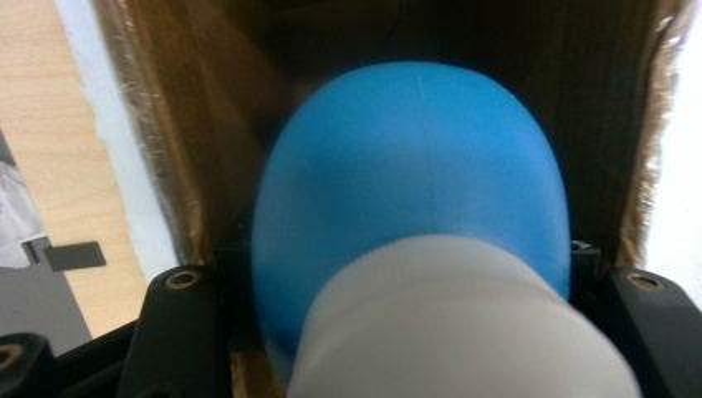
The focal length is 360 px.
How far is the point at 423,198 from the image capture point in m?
0.077

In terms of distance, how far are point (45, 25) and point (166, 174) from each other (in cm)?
24.3

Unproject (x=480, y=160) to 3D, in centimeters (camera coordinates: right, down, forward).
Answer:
(2.8, -0.9, 7.9)

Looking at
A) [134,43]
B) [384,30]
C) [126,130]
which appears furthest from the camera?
[126,130]

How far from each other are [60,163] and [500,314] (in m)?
0.310

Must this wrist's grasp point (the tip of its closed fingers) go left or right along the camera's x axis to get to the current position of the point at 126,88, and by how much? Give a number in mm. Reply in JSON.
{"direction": "left", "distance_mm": 49}

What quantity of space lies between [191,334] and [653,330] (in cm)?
8.8

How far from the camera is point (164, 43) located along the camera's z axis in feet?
0.230

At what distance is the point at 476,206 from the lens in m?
0.077

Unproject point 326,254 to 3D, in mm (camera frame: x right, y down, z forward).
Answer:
(-5, 12, 80)

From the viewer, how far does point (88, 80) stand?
0.228 meters

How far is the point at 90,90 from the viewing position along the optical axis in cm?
23.0

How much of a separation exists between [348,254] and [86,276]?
11.96 inches

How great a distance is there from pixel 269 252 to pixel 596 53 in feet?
0.279

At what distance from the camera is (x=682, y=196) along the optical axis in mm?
241

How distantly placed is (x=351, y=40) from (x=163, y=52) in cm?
16.6

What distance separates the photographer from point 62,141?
0.251 meters

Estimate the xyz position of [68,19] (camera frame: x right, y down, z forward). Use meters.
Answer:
(-0.172, -0.110, 0.218)

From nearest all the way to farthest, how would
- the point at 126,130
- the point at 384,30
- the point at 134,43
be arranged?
the point at 134,43
the point at 384,30
the point at 126,130

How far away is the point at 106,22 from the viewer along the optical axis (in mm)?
62

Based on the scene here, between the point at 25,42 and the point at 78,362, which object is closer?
the point at 78,362

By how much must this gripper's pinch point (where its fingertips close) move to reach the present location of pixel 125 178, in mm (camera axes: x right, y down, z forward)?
(-167, -22, 135)

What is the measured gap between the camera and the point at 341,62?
220 mm

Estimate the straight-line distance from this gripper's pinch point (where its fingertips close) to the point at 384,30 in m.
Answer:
0.148

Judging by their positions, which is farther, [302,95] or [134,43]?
[302,95]

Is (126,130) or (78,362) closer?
(78,362)

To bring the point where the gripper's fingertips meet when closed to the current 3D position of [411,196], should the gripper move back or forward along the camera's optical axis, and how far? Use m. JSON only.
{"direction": "back", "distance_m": 0.036}
